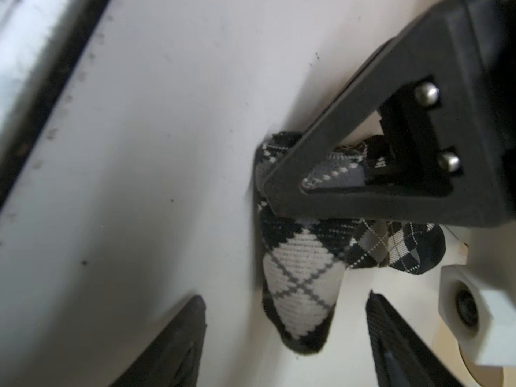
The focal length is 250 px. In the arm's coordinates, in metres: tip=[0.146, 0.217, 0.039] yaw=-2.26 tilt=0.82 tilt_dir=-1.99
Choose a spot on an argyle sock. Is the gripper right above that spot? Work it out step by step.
Argyle sock: pixel (311, 249)
Where the gripper would land: (265, 294)
Error right in the image ~ 0.014 m
Error up in the image ~ 0.019 m
Image right, in the arm's axes = (cos(yaw), sin(yaw)) = (cos(-2.26), sin(-2.26)) = (-0.636, -0.772)
Image up, in the arm's axes = (-sin(yaw), cos(yaw)) = (0.772, -0.636)
Move = error right * image right + error up * image up = 0.014 * (-0.636, -0.772) + 0.019 * (0.772, -0.636) = (0.006, -0.023) m
Target = tip + move = (0.146, 0.217) + (0.006, -0.023) = (0.152, 0.194) m
Distance to move = sqrt(0.006**2 + (-0.023)**2) = 0.024 m
Lined up (within 0.02 m)? 0.024 >= 0.02, so no
